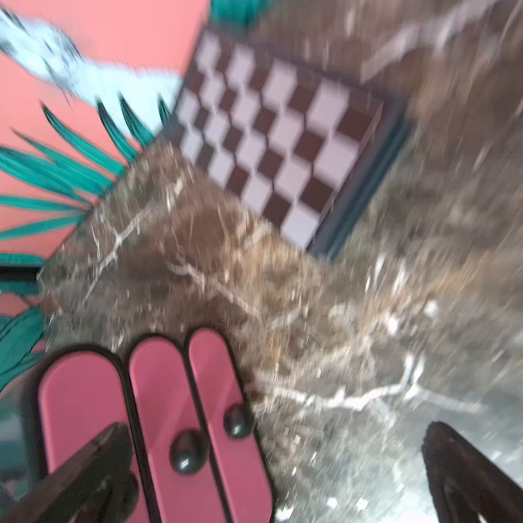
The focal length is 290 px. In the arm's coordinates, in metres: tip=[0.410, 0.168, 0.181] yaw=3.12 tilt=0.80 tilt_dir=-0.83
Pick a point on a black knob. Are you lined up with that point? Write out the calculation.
Black knob: pixel (189, 447)
Where the gripper would land if lowered vertically: (399, 354)
Offset right in the image ~ -0.122 m
Offset up in the image ~ -0.062 m
Image right, in the arm's axes = (cos(yaw), sin(yaw)) = (cos(3.12), sin(3.12)) = (-1.000, 0.022)
Image up, in the arm's axes = (-sin(yaw), cos(yaw)) = (-0.022, -1.000)
Move = offset right * image right + offset up * image up = -0.122 * (-1.000, 0.022) + (-0.062) * (-0.022, -1.000) = (0.123, 0.059) m
New position = tip + move = (0.410, 0.168) + (0.123, 0.059) = (0.533, 0.227) m
Length of the move = sqrt(0.123**2 + 0.059**2) = 0.136 m
Lined up (within 0.02 m)? 0.136 >= 0.02, so no
